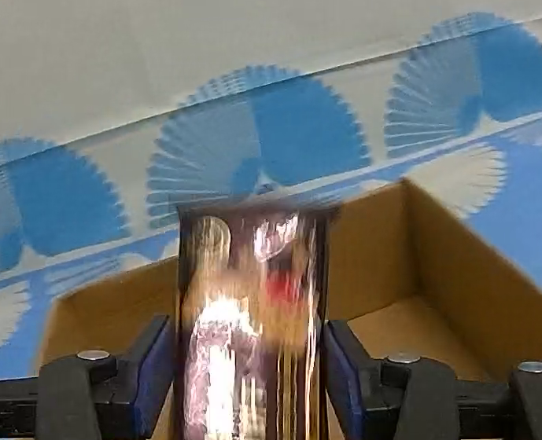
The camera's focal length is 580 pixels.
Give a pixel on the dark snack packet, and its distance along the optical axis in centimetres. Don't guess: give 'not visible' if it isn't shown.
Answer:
(250, 358), 13.1 cm
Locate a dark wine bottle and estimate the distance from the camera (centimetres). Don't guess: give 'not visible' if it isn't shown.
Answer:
not visible
